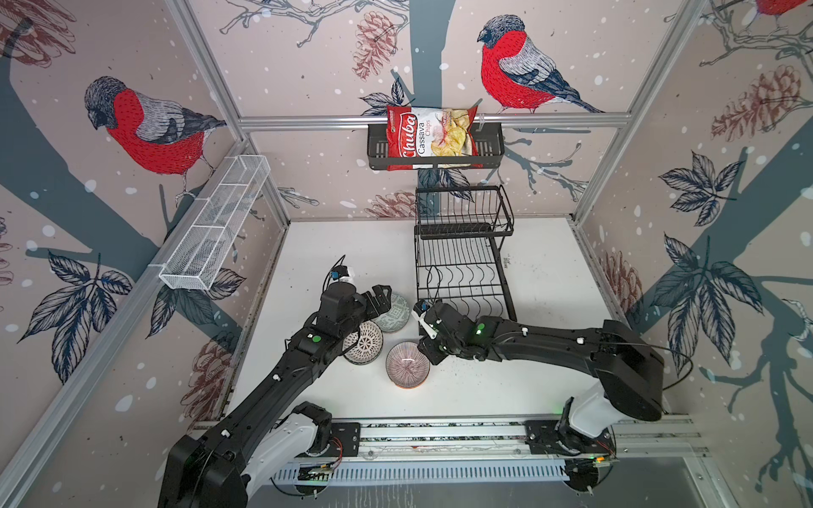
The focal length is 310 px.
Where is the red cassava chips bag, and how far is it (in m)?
(412, 132), 0.883 m
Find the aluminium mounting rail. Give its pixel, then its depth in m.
(677, 437), 0.760 m
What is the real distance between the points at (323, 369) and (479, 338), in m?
0.304
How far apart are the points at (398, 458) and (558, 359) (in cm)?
47.6
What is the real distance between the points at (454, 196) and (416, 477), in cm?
90.0
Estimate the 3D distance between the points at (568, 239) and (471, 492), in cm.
89.4
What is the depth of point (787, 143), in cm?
54.7
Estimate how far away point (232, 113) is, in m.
0.904
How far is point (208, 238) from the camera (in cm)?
75.7
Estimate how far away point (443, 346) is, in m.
0.708
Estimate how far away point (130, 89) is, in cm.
61.8
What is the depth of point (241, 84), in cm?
89.1
